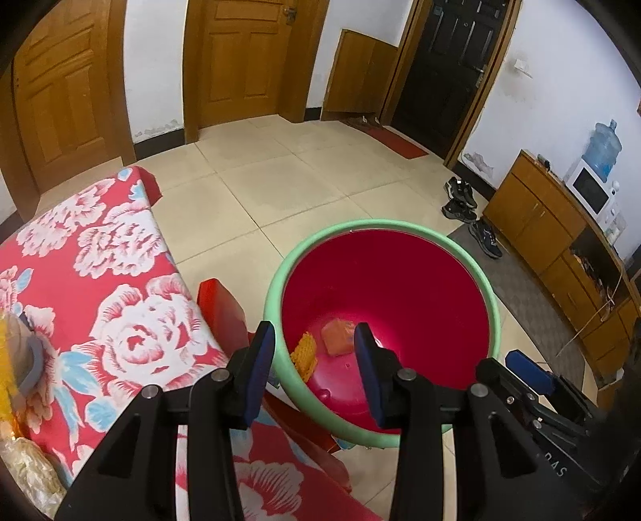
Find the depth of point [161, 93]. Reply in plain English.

The distance from the camera to point [161, 93] comes out to 96.1 cm.

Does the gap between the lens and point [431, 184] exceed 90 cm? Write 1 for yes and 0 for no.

1

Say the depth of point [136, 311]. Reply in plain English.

Looking through the camera, point [136, 311] is about 14.4 cm away.

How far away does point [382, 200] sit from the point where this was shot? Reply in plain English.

The scene depth at point [382, 200] is 127.5 cm.

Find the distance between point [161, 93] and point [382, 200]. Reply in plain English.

As the crow flies, point [161, 93] to point [382, 200] is 146.5 cm.

